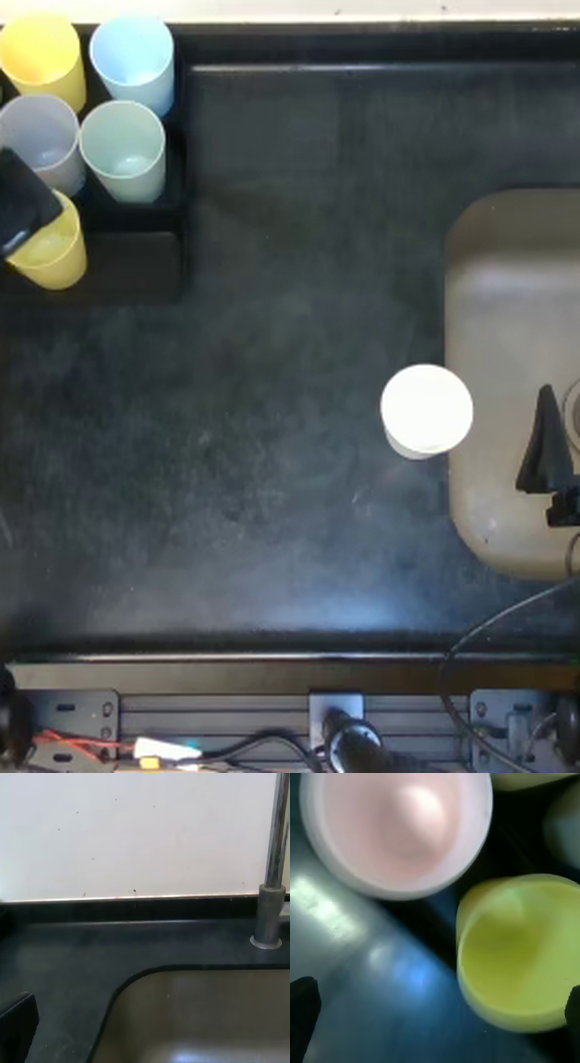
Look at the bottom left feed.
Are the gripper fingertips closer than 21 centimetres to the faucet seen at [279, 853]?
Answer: no
